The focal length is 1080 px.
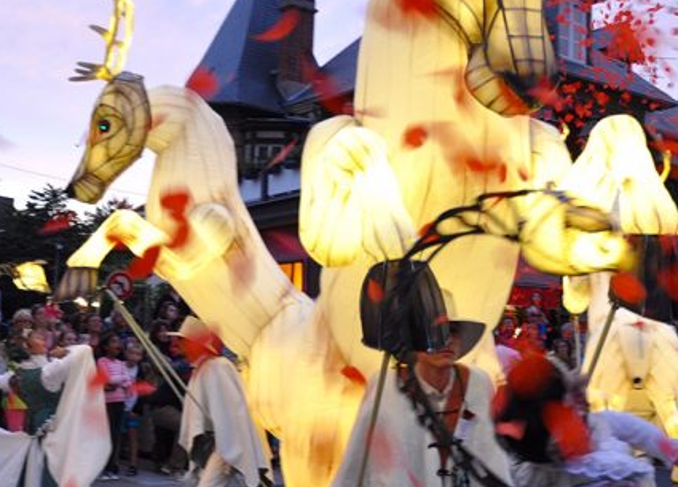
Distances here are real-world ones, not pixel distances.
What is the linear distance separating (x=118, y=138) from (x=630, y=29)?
3216 millimetres

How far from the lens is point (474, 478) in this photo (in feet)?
11.5

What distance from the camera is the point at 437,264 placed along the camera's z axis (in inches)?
141

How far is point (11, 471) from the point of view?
754 centimetres

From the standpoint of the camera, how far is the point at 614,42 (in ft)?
21.4

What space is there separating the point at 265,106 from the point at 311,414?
16.8 metres

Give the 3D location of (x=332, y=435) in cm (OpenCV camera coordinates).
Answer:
(-2, 69, 394)

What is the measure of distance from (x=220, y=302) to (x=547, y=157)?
1520mm

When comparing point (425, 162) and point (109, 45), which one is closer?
point (425, 162)

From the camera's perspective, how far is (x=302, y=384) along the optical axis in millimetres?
4004

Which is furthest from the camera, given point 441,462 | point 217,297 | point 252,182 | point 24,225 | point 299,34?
point 299,34

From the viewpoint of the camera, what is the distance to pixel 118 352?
448 inches

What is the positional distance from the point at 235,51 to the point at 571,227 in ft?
63.9

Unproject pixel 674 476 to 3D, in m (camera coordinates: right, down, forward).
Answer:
(1.85, 1.29, 5.88)

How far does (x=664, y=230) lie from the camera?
10.9ft

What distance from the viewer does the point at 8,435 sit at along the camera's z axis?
7607 millimetres

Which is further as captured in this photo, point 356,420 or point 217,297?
point 217,297

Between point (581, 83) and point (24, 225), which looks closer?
point (24, 225)

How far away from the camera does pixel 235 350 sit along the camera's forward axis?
4.63 m

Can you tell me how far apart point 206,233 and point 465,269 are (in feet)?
4.00

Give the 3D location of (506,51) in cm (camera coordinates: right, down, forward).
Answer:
(46, -53, 297)

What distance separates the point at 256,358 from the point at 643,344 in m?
3.10

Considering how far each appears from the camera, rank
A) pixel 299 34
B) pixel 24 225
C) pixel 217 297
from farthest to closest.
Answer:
pixel 299 34
pixel 24 225
pixel 217 297
